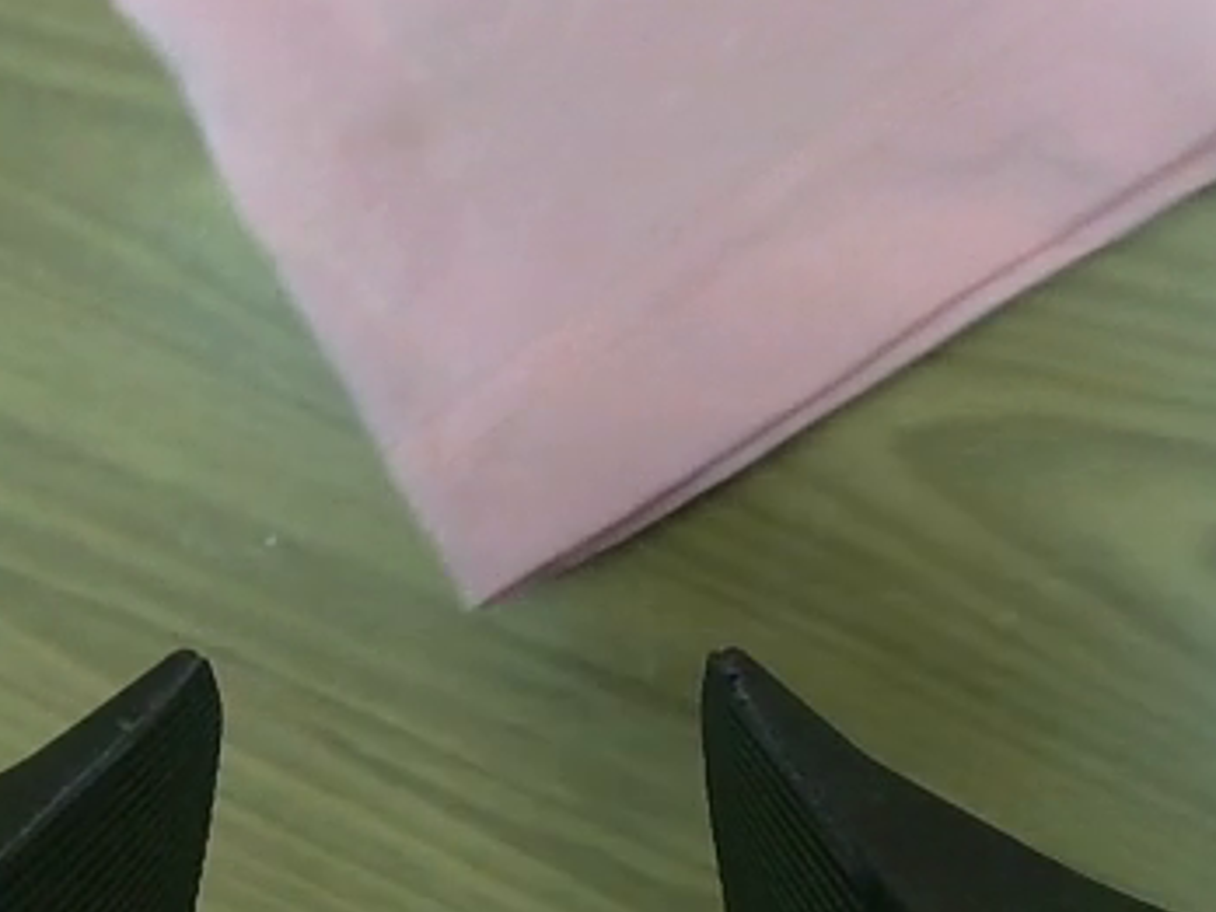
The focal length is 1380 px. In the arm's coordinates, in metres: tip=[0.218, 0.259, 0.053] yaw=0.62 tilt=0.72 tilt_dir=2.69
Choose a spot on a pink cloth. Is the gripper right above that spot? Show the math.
Pink cloth: at (658, 29)
Spot straight below the gripper: (576, 579)
Error right in the image ≈ 0.011 m
Error up in the image ≈ 0.069 m
Image right, in the arm's axes = (cos(yaw), sin(yaw)) = (cos(0.62), sin(0.62)) = (0.814, 0.581)
Image up, in the arm's axes = (-sin(yaw), cos(yaw)) = (-0.581, 0.814)
Move = error right × image right + error up × image up = 0.011 × (0.814, 0.581) + 0.069 × (-0.581, 0.814) = (-0.031, 0.063) m
Target = tip + move = (0.218, 0.259) + (-0.031, 0.063) = (0.187, 0.322) m
Length of the move = √((-0.031)² + 0.063²) = 0.070 m
Lined up (within 0.02 m)? 0.070 ≥ 0.02, so no
